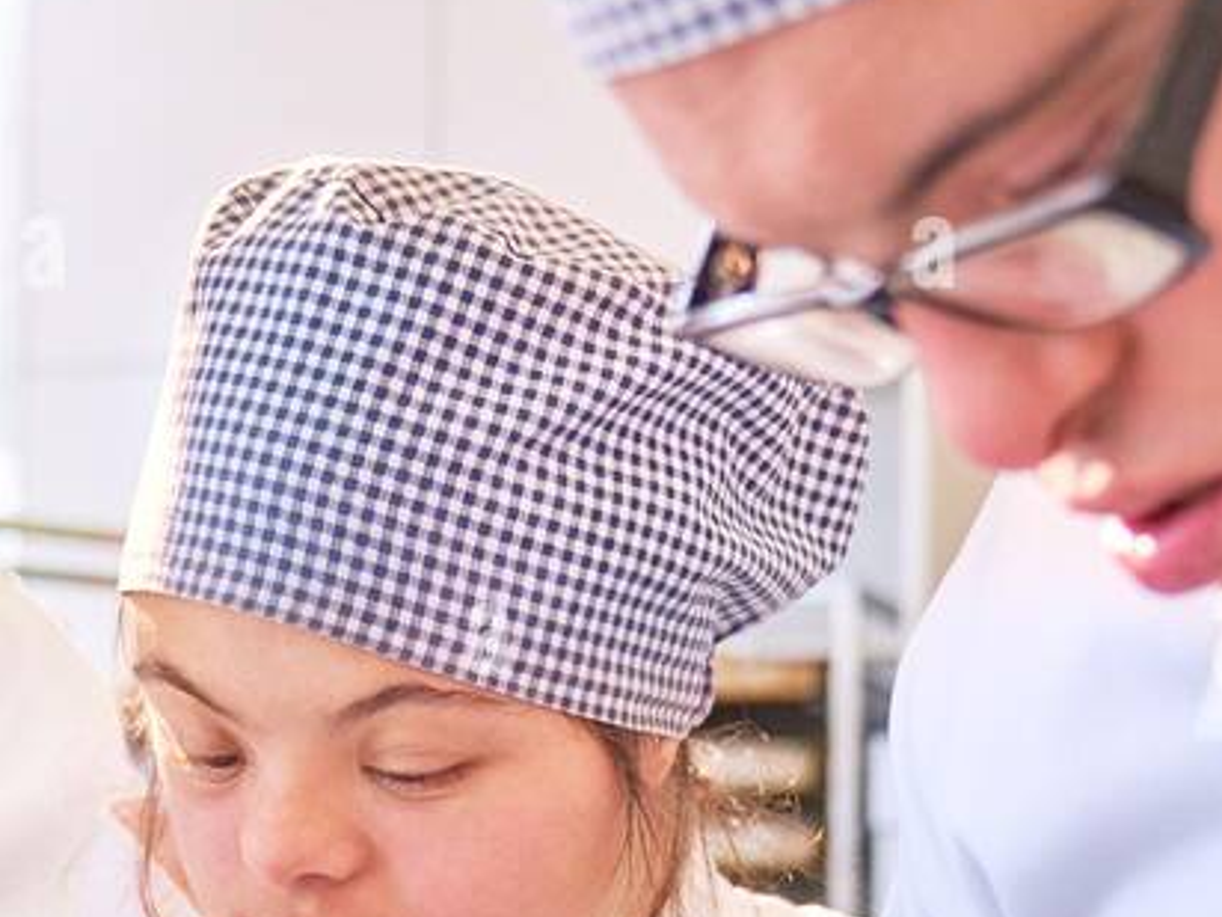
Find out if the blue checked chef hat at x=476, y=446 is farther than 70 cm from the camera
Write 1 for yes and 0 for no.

1

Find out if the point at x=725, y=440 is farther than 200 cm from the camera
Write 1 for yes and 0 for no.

0

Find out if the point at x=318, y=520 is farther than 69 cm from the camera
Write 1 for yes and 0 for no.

1

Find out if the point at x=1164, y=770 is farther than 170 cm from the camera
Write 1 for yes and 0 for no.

0

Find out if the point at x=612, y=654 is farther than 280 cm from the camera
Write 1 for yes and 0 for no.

0

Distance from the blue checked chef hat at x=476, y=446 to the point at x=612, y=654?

0.075 m

